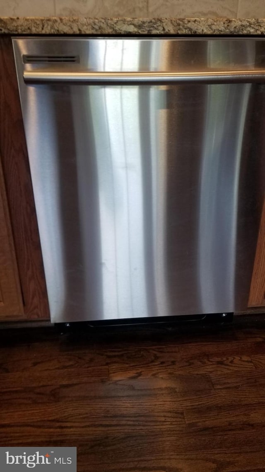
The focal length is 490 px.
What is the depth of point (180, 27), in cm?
111.7
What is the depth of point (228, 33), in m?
1.13
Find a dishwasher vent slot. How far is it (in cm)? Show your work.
Pixel: (49, 59)
Edges: (22, 59), (79, 59)
Size in pixels = 79 − 22 = 57 px
True size ≈ 13.0 cm
Depth = focal length × true size / size in pixels = 490 × 13.0 / 57 = 111.8 cm
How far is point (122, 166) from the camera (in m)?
1.23
